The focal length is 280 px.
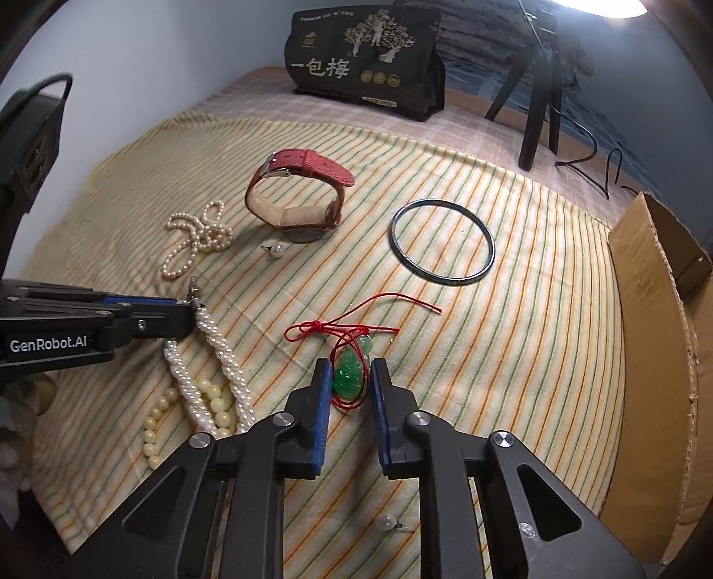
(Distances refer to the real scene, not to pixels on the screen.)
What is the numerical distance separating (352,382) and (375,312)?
0.038 m

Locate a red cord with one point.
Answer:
(317, 327)

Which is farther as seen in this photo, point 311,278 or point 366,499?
point 311,278

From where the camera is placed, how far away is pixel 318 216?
0.165 meters

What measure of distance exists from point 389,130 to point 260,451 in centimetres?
28.7

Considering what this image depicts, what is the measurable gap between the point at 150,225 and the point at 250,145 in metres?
0.127

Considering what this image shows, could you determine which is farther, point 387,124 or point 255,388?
point 387,124

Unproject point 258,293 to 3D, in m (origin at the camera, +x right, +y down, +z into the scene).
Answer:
(-0.051, -0.001, 0.146)

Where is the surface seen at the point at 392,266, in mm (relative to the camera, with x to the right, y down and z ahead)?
(23, -17, 152)

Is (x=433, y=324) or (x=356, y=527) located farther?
(x=433, y=324)

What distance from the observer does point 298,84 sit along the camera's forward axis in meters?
0.321

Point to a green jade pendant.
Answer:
[349,372]

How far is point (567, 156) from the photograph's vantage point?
0.830ft

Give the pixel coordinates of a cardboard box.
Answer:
[655,321]

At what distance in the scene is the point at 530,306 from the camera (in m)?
0.135

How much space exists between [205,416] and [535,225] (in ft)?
0.807

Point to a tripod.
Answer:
(539, 89)

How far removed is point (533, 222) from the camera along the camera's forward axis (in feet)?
0.560

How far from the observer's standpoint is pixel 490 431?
0.103 meters

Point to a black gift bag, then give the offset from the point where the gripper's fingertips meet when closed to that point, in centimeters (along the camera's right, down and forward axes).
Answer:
(366, 67), offset (1.7, -31.4, 11.7)

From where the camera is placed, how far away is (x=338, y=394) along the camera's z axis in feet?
0.382

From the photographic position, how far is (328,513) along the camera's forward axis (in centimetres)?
8.9
